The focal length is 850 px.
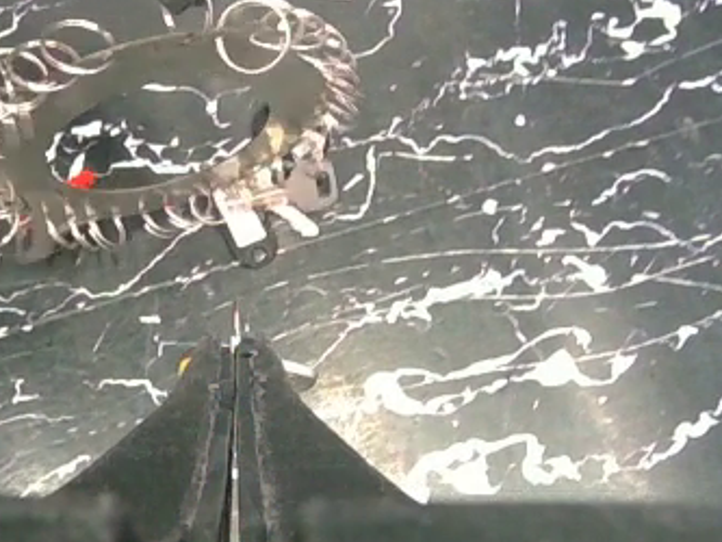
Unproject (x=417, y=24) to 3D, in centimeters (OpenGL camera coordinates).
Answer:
(2.8, 12.5, -43.4)

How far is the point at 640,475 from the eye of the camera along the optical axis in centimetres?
38.2

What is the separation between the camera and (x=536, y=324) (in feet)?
1.299

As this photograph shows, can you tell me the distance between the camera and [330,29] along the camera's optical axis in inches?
16.79

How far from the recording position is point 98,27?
41.2 centimetres

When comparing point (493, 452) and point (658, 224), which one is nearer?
point (493, 452)

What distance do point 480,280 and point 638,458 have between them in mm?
100

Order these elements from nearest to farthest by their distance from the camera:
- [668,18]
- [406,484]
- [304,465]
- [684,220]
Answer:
[304,465] → [406,484] → [684,220] → [668,18]

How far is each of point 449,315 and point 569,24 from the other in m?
0.168

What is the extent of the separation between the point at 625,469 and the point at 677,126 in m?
0.169

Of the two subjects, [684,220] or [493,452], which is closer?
[493,452]

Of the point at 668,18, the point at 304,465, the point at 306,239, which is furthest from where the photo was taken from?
the point at 668,18

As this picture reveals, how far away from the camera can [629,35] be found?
1.470 feet

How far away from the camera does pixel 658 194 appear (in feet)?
1.387

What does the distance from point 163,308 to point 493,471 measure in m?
0.159

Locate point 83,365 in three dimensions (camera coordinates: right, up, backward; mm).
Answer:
(-122, -42, -363)

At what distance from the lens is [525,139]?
0.423 metres

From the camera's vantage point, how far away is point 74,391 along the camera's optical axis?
0.360 m

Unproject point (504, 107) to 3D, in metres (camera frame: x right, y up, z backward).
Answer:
(0.069, 0.080, -0.427)

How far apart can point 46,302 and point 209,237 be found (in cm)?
7.9

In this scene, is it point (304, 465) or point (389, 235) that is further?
point (389, 235)

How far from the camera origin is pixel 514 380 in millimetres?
387

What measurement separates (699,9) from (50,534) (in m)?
0.487
